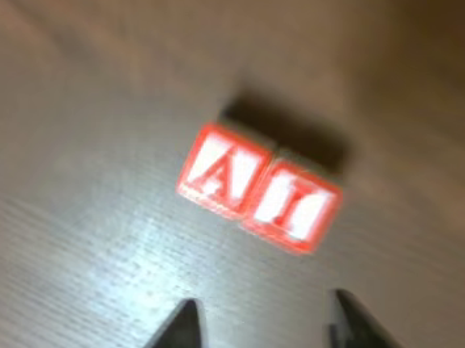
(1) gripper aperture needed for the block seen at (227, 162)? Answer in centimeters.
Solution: Roughly 2.8 cm.
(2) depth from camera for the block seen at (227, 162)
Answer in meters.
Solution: It's about 0.164 m away.
